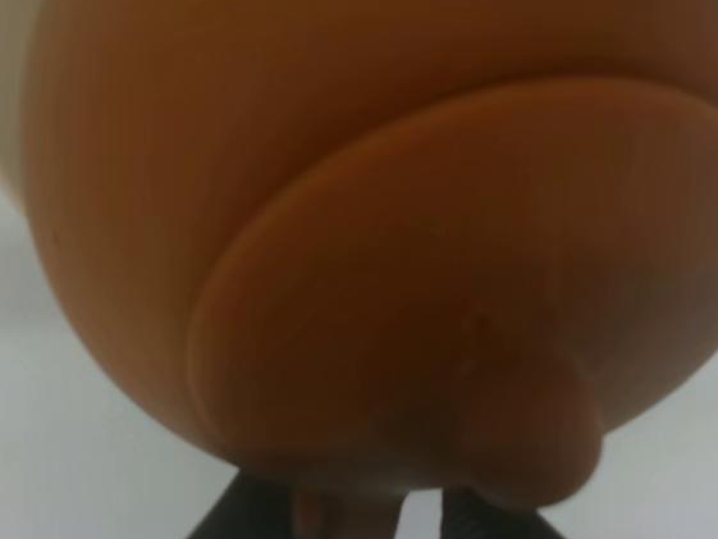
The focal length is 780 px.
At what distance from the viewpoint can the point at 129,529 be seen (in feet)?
0.551

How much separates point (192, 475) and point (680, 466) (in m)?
0.136

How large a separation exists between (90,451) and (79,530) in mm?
25

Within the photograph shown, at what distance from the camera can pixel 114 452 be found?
152 millimetres

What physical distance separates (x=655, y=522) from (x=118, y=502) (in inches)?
6.37

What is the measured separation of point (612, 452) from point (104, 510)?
0.126m

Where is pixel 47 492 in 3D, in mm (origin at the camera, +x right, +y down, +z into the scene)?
(-61, 44, 154)

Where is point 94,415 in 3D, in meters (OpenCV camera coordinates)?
(-0.049, 0.027, 0.144)

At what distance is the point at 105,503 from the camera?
161mm

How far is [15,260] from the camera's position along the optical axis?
0.119 m

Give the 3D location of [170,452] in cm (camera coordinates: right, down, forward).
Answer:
(-3.8, 3.7, 15.7)

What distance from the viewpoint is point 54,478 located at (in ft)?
0.497

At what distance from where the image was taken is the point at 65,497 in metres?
0.156

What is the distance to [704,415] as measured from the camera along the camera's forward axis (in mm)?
205

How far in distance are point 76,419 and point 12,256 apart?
1.52 inches

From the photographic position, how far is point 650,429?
0.663 ft

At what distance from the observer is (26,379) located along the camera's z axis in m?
0.134
